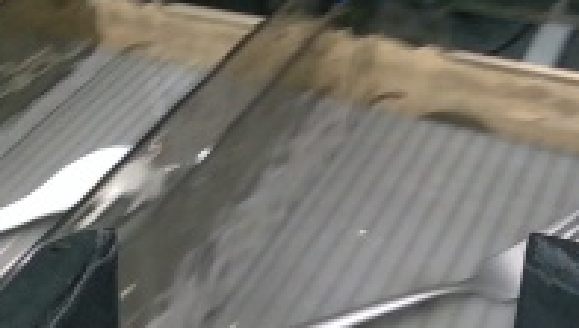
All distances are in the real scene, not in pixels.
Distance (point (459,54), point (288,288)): 149 millimetres
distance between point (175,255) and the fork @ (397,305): 92 millimetres
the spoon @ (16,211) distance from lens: 322 millimetres
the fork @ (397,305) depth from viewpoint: 259 millimetres
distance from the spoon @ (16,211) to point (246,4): 174 millimetres
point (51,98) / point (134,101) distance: 55 millimetres
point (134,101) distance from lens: 395 millimetres
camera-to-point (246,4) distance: 381 millimetres
